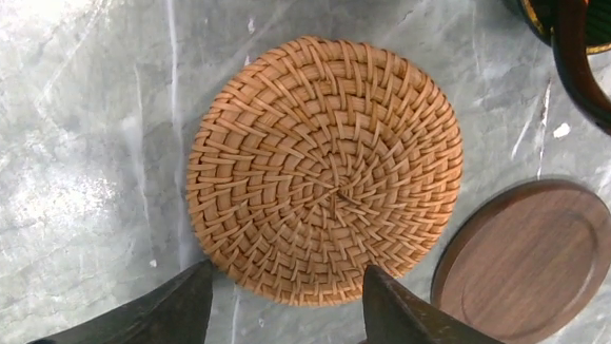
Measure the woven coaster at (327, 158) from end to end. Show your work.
Real size ~ 9.4 cm
Opposite edges: (281, 302), (367, 44)
Size in the image = sqrt((367 - 281)**2 + (302 - 44)**2) = 272 px
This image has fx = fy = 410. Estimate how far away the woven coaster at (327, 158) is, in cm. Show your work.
Distance = focal length * real size / size in the image = 410 * 9.4 / 272 = 14.2 cm
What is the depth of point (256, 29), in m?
0.120
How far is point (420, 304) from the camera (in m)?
0.103
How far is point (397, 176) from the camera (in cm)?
14.6
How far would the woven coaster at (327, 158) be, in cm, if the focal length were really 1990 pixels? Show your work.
Distance = focal length * real size / size in the image = 1990 * 9.4 / 272 = 68.8 cm
